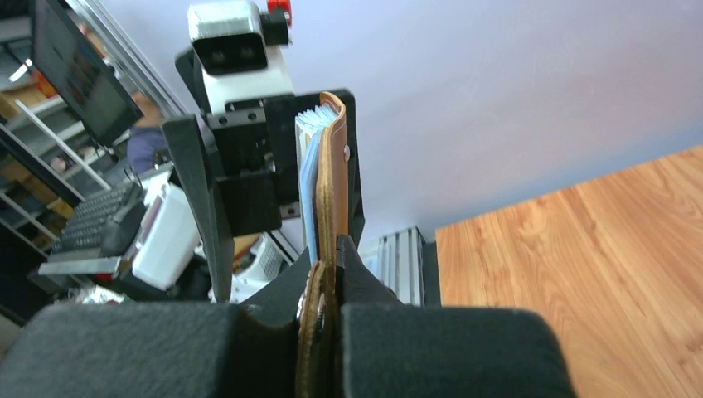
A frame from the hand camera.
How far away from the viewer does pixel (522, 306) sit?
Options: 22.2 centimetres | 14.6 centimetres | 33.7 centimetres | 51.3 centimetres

51.3 centimetres

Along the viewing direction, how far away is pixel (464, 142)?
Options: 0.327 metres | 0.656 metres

0.656 metres

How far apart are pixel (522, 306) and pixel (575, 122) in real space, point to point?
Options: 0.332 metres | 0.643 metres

0.332 metres

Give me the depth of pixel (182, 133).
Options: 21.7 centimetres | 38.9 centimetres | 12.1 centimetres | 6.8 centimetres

21.7 centimetres

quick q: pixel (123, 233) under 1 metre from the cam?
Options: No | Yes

Yes

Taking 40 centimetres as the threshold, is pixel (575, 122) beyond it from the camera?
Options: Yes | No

Yes

